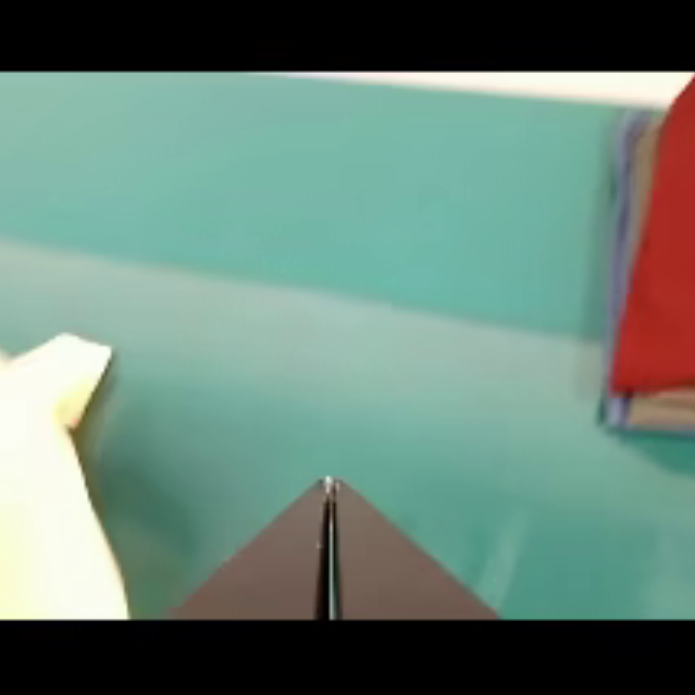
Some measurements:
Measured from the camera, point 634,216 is 683 mm away.
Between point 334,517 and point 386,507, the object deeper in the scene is point 386,507.
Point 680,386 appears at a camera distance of 624 mm.
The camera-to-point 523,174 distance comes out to 796 mm.
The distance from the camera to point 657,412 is 624 mm.
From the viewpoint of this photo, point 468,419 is 651 mm away.
